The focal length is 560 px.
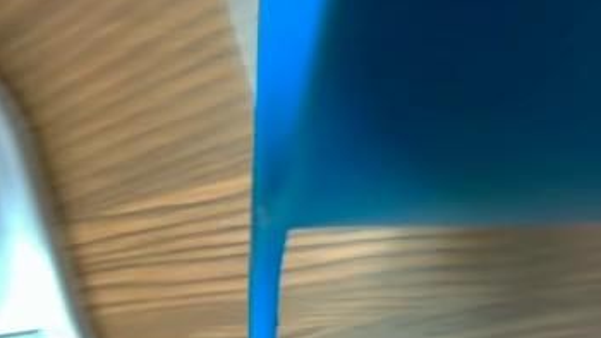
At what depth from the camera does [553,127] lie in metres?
0.190

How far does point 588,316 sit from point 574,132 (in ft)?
0.237

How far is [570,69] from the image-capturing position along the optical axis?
18.9 cm

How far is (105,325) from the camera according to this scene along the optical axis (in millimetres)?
273

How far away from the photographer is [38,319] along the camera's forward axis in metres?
0.258

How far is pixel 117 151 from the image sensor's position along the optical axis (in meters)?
0.256

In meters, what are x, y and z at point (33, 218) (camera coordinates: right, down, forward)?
(-0.125, 0.023, 0.252)

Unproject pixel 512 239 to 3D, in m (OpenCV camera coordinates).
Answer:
(0.080, 0.027, 0.213)

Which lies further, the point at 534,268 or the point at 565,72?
the point at 534,268

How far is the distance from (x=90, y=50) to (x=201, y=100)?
0.195ft

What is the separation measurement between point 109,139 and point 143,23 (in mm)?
55

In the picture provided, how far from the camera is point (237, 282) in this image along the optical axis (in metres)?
0.248

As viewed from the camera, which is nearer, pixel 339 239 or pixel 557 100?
pixel 557 100

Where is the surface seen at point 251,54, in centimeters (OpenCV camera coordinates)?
(-2.0, -4.6, 23.1)

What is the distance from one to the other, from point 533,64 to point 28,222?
220 mm

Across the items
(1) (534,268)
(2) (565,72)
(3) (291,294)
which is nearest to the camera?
(2) (565,72)

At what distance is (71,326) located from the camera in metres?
0.258

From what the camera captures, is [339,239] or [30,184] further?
[30,184]

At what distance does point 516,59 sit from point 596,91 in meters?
0.027

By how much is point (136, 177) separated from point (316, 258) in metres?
0.092

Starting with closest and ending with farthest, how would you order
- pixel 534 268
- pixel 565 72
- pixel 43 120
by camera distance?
pixel 565 72 < pixel 534 268 < pixel 43 120

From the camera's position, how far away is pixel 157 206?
25.4 centimetres

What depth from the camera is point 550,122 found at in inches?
7.48
